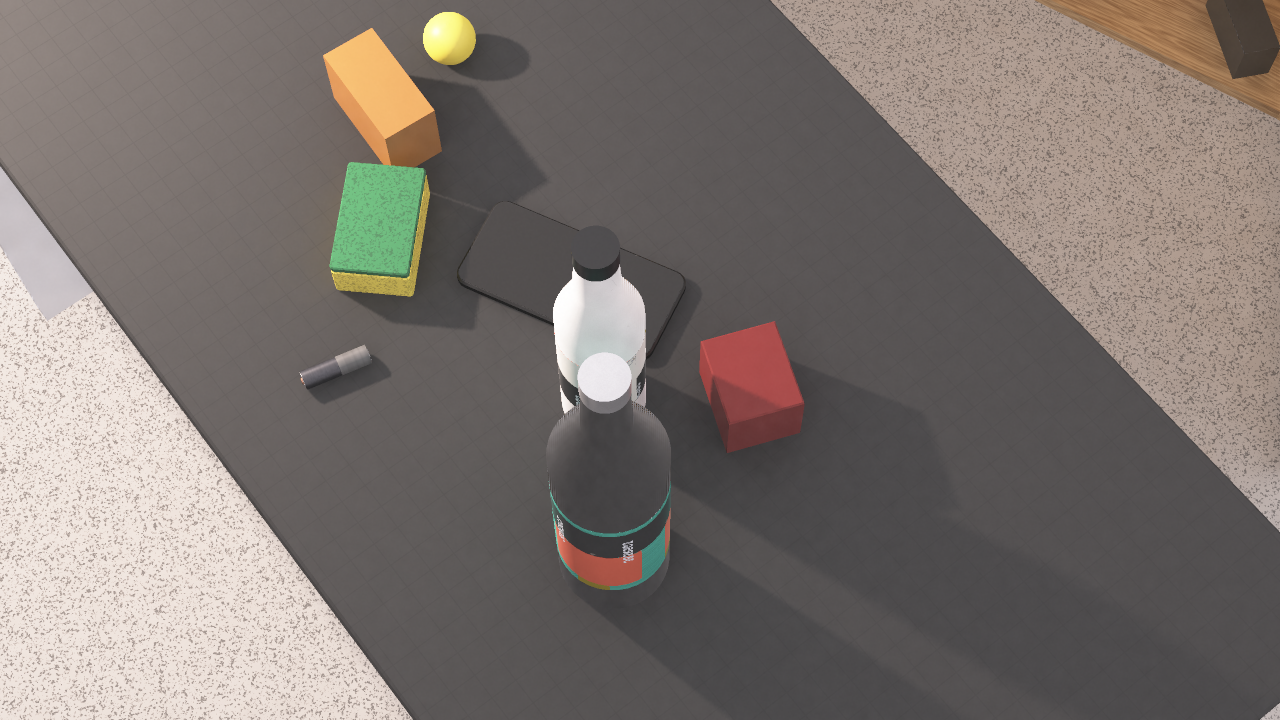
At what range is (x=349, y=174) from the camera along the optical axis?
5.026ft

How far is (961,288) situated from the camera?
5.024ft

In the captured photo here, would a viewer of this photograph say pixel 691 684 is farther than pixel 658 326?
No

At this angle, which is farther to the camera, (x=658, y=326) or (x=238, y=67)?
(x=238, y=67)

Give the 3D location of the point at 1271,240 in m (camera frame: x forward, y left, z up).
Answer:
(2.374, -0.710, 0.134)

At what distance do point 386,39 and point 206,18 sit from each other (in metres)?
0.14

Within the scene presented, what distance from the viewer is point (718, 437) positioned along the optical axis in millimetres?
1484

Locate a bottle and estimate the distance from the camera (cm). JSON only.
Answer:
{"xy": [598, 315], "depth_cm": 133.3}

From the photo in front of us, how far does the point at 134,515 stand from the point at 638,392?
97.4 centimetres

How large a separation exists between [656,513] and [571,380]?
14.9 centimetres

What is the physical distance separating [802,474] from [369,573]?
307 millimetres

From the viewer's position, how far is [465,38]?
1.58 meters

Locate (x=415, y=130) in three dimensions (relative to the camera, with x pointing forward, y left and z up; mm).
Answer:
(1535, 163, 167)

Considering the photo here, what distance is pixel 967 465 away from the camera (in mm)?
1474

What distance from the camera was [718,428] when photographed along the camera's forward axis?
4.873 feet

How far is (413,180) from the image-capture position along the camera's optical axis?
153.0 centimetres

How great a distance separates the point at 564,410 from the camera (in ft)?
4.88
